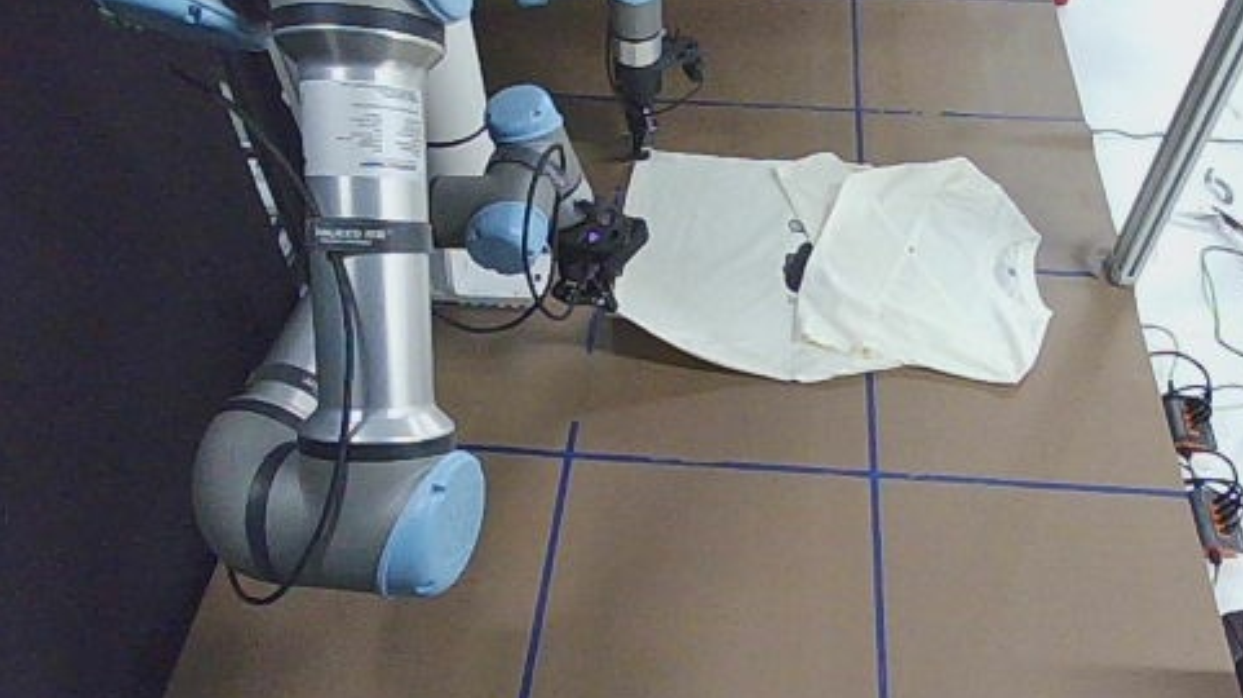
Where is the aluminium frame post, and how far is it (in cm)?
(1202, 112), 119.4 cm
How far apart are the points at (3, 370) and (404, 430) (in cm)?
42.8
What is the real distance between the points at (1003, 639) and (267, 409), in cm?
81.0
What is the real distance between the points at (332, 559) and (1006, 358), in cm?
97.4
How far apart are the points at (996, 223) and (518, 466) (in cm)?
84.6
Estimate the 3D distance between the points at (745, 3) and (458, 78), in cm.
90.6
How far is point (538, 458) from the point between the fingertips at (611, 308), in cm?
22.4
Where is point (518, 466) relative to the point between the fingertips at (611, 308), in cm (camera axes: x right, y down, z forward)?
-11.7, 21.2, -4.0
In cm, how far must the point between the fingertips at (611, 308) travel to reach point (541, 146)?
31.0
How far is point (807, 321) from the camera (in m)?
1.370
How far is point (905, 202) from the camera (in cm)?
153.6
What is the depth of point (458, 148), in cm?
128.4
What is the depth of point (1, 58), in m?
0.805
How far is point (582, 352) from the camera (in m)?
1.353
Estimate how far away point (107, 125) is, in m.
0.948
